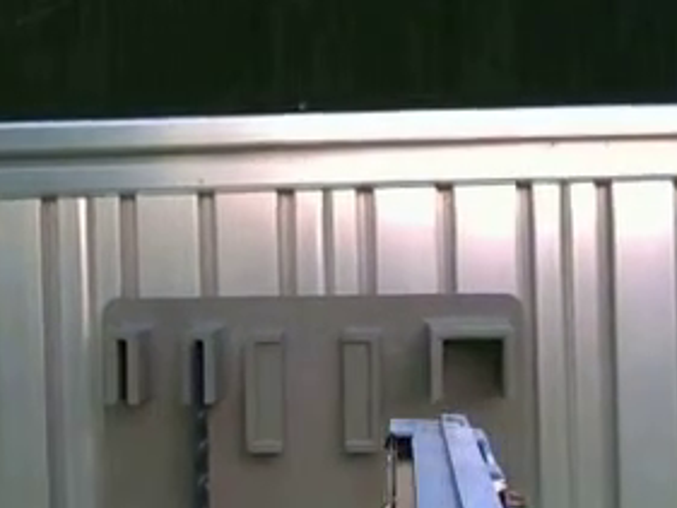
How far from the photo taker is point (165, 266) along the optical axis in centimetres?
48.1

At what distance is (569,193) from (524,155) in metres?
0.030

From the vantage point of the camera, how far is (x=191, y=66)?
4.214ft

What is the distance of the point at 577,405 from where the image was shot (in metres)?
0.471

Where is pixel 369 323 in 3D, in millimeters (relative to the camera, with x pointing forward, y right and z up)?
(467, 16, -34)

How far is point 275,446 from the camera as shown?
18.14 inches

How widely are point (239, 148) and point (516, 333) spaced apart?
0.164 meters

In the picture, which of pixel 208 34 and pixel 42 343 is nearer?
pixel 42 343

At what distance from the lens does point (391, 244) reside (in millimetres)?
476

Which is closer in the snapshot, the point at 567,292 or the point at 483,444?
the point at 483,444

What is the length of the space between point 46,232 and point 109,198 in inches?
1.43

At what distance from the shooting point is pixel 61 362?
19.02 inches

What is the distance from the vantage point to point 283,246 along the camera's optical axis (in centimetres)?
48.0

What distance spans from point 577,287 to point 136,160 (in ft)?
0.750

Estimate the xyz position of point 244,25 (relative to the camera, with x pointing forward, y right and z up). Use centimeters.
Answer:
(128.0, -12.3, 30.4)

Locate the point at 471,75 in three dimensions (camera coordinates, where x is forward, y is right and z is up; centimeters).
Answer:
(126.7, 17.7, 23.8)

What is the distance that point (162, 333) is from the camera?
0.473 metres

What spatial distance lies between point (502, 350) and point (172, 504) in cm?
17.8

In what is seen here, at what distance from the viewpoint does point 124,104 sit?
50.88 inches

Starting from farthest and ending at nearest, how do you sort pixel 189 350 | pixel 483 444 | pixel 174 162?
pixel 174 162
pixel 189 350
pixel 483 444

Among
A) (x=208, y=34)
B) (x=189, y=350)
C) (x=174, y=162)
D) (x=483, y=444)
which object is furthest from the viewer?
(x=208, y=34)

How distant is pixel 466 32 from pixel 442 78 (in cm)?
6.9
